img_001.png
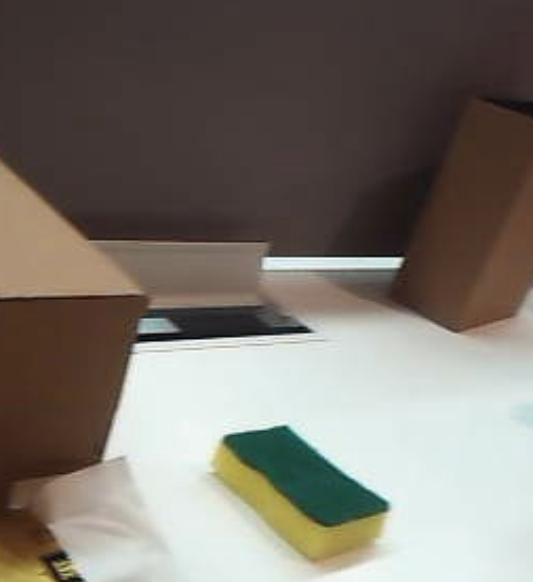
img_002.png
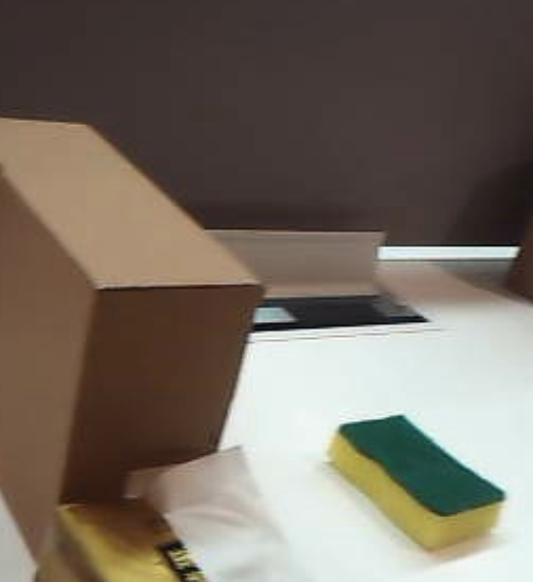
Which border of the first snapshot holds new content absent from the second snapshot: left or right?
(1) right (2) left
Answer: 1
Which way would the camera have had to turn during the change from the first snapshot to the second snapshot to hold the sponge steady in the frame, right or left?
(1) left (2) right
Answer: 2
